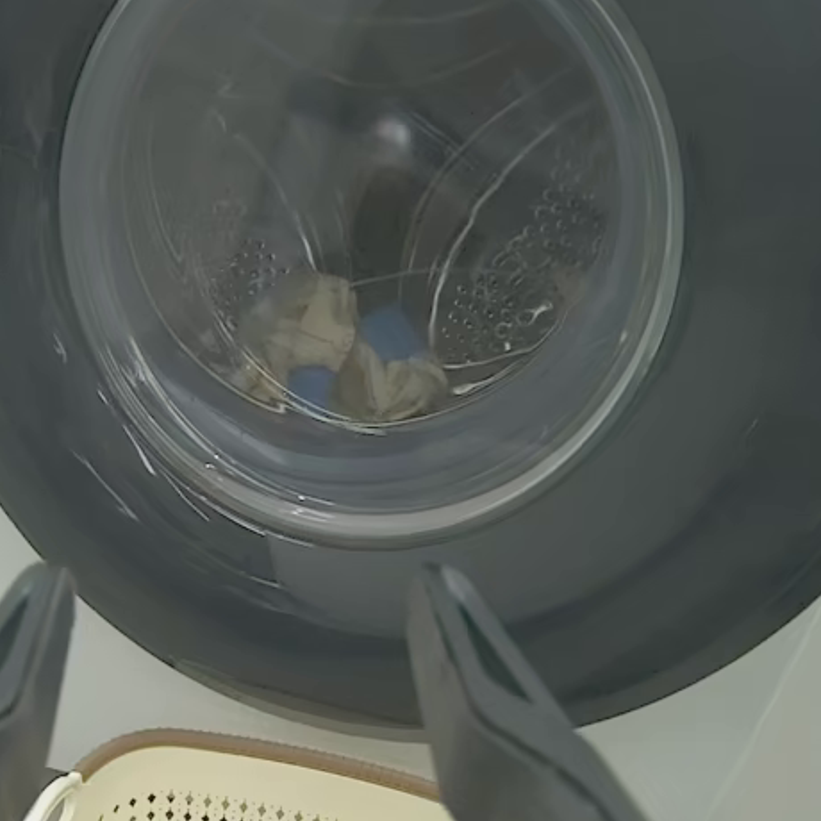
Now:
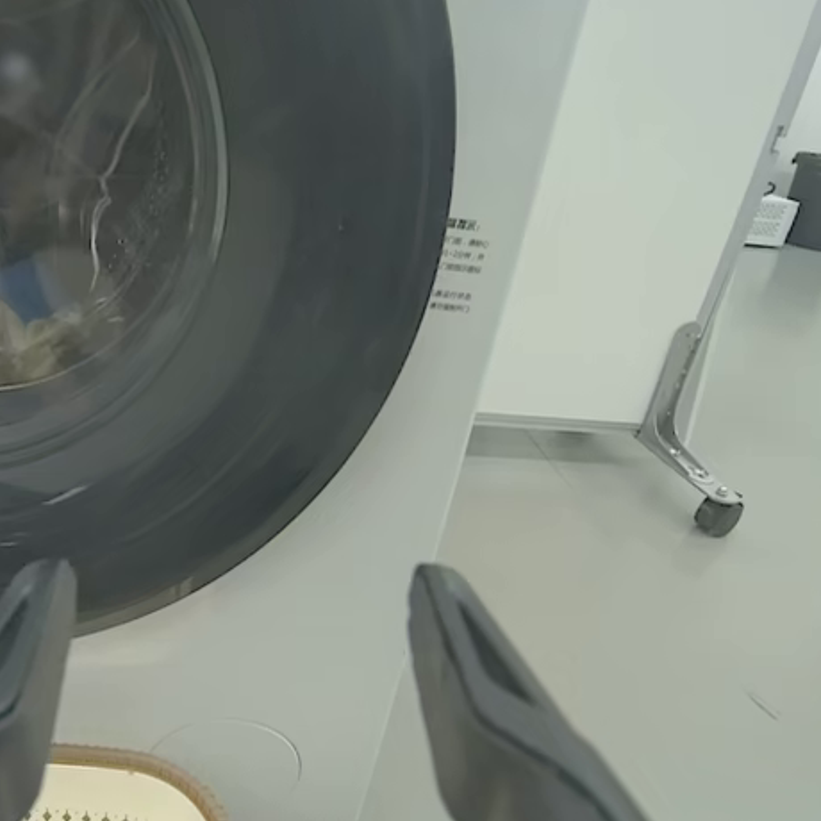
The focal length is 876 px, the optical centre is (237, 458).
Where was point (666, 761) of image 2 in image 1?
out of view
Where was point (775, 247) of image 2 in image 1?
out of view
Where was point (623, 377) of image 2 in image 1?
out of view
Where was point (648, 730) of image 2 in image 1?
out of view
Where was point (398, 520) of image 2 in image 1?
hidden
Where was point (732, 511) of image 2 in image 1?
out of view
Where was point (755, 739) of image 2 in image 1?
out of view
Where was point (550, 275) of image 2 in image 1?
out of view
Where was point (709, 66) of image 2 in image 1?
out of view
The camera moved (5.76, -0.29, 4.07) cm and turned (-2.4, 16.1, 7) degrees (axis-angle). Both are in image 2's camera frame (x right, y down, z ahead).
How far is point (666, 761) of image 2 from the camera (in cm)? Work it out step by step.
In image 1: out of view, so can't triangulate
Depth by eye ≈ 77.4 cm
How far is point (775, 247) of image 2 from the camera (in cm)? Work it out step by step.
In image 1: out of view, so can't triangulate
Depth by eye ≈ 302.5 cm
